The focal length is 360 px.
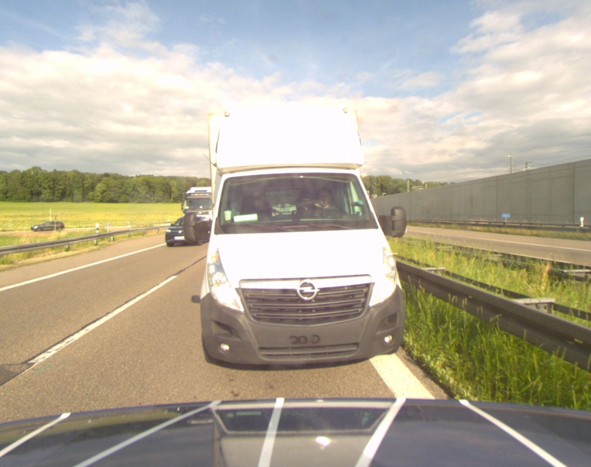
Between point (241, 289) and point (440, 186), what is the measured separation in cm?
5545

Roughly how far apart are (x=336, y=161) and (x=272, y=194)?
88cm

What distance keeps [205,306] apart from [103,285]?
23.5 ft

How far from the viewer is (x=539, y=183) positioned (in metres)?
34.2

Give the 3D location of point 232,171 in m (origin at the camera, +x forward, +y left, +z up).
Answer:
(4.27, 0.78, 0.75)

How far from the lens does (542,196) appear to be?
33831 millimetres

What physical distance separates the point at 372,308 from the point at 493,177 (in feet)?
145

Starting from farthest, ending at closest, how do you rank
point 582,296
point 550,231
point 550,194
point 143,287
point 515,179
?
1. point 515,179
2. point 550,194
3. point 550,231
4. point 143,287
5. point 582,296

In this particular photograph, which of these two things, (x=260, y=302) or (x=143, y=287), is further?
(x=143, y=287)

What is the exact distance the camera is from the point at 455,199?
4957 cm

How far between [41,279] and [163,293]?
524 centimetres

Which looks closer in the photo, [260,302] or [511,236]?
[260,302]

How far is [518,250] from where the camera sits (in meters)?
16.6

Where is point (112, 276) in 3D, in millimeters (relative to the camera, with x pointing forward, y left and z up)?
(10527, 5505, -1269)

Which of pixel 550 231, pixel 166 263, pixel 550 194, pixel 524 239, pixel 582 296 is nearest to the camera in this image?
pixel 582 296

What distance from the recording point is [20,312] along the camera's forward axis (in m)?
6.61

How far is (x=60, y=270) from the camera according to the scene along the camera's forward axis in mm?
12194

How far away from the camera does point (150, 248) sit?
19.7 meters

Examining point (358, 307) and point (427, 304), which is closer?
point (358, 307)

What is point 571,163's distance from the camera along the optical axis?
100ft

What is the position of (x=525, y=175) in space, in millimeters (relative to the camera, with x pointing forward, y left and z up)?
(35961, -22457, 5790)

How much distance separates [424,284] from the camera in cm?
476

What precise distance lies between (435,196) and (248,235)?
56137 millimetres
